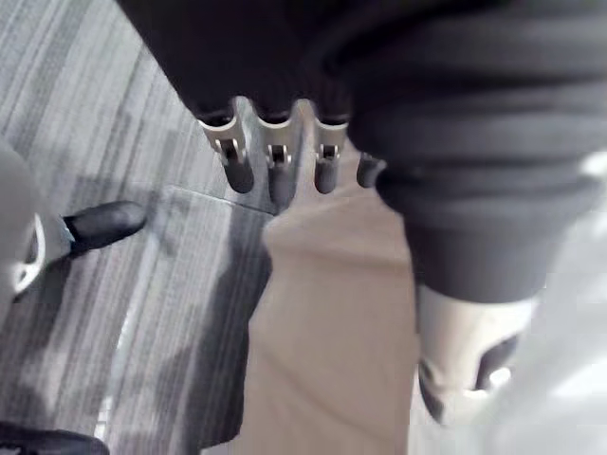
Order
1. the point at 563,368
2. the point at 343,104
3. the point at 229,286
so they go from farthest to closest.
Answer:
the point at 229,286 > the point at 563,368 > the point at 343,104

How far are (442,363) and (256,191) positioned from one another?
0.623 m

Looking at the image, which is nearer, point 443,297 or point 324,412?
point 443,297

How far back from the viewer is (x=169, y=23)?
0.209 ft

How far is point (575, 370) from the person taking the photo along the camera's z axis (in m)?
0.125

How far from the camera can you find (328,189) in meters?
0.178

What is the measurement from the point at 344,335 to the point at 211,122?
0.217 metres

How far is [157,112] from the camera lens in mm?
574

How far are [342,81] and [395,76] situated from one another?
0.043 ft

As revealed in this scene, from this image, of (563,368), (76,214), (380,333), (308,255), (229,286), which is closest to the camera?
(563,368)

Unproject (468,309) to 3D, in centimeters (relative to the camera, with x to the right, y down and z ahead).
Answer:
(3.6, 1.7, 6.7)

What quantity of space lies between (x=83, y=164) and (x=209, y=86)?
57.0cm

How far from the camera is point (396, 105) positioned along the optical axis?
54 mm

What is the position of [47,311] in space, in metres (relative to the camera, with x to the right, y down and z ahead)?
(-0.433, 0.123, 0.466)

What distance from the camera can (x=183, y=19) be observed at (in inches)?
2.46

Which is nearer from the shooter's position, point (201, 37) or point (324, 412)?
point (201, 37)

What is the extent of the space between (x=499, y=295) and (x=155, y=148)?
0.641m

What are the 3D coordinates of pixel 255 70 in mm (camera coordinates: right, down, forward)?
(-15, -44, 75)

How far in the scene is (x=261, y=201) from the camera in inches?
26.30

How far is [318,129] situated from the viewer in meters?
0.129

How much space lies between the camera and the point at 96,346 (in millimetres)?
493

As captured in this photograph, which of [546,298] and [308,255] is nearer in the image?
[546,298]

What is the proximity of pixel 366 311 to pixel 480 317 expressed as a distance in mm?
188
